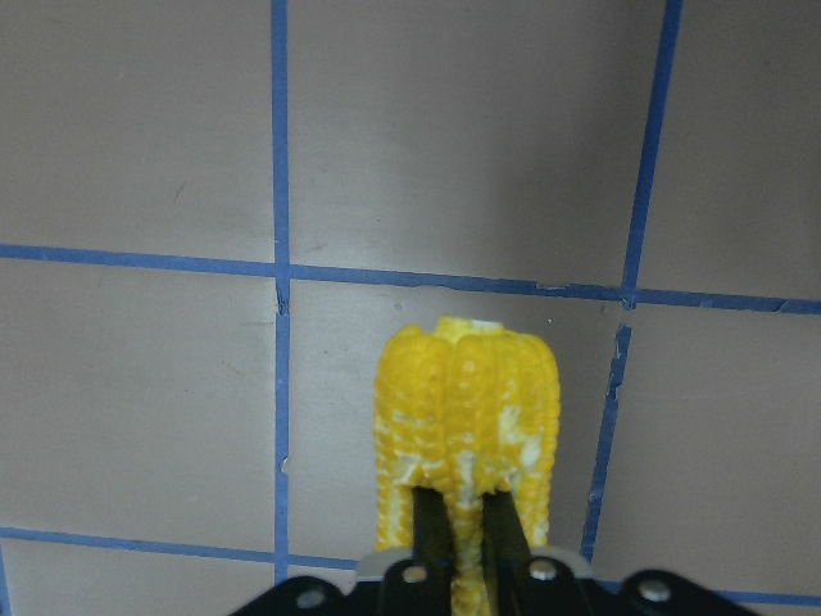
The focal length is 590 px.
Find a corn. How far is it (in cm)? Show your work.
Position in the image: (466, 397)
Edge pixels: (377, 465), (552, 465)
Apparent span = 552 - 377 = 175 px
Physical span: about 4.6 cm
Distance from the camera = focal length * physical span / apparent span = 590 * 4.6 / 175 = 15.5 cm
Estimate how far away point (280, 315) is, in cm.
42.2
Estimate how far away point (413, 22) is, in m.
0.365
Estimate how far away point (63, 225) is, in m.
0.411
